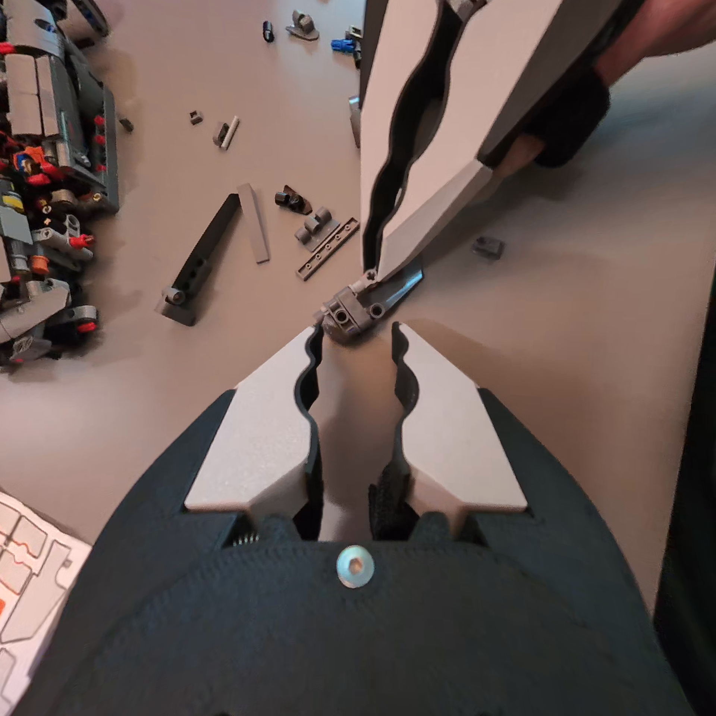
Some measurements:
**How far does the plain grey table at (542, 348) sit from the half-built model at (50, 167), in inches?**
11.7 inches

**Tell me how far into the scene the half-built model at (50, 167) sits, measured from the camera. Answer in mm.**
178 millimetres

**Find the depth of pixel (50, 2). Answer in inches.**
8.3 inches

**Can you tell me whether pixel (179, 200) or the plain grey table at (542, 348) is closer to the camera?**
The plain grey table at (542, 348)

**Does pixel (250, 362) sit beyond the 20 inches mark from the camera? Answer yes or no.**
No

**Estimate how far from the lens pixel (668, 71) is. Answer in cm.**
17.0 centimetres

